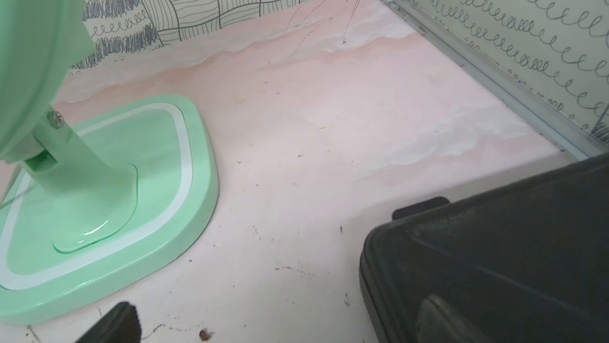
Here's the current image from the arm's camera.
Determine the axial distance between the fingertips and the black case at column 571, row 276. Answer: 1.7 centimeters
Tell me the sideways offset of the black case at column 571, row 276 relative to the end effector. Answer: 10.9 centimeters right
